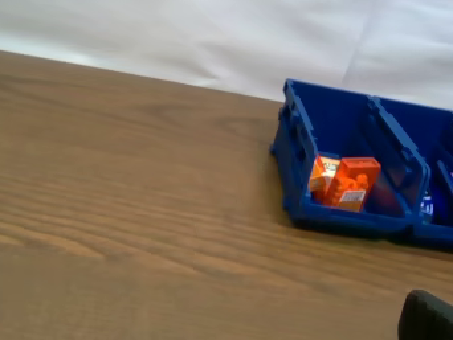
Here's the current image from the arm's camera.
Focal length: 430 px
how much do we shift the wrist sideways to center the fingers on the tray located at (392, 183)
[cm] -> 17.3 right
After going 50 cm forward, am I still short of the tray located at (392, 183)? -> No
